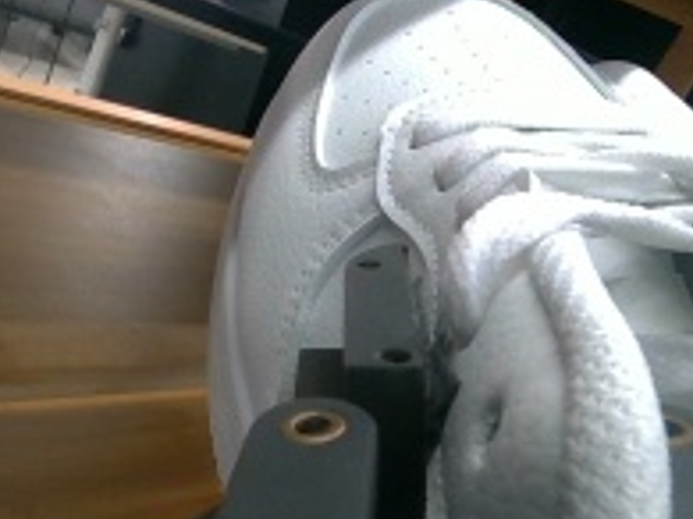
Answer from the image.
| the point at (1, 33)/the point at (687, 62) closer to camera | The point at (687, 62) |
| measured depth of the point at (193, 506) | 455 mm |
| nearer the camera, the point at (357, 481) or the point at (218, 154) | The point at (357, 481) |
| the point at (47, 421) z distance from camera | 467 mm |
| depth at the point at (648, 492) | 64 mm |
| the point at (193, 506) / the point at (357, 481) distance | 419 mm |
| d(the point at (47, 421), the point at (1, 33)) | 2004 mm |
